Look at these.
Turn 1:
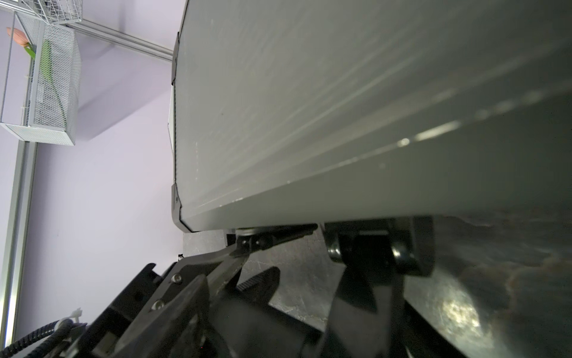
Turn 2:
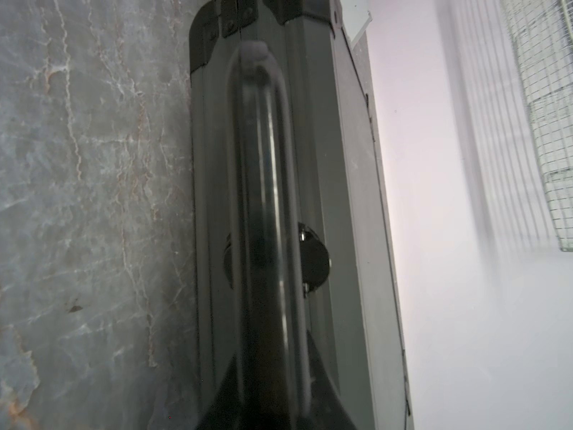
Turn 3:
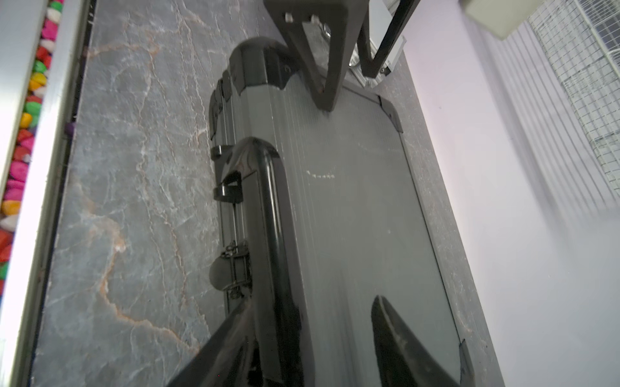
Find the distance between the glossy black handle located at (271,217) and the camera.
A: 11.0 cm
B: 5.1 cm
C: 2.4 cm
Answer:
A
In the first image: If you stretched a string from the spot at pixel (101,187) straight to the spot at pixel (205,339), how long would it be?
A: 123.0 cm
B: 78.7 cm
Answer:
B
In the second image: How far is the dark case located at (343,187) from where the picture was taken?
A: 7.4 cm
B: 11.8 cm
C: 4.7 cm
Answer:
B
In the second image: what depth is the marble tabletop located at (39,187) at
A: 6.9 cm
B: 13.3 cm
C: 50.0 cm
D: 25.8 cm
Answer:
B
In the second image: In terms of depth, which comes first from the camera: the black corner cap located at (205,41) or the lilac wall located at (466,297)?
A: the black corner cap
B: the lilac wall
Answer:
A
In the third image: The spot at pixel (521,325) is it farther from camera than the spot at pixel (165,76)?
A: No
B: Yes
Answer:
B
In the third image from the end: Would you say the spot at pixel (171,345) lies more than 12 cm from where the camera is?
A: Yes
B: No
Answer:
B
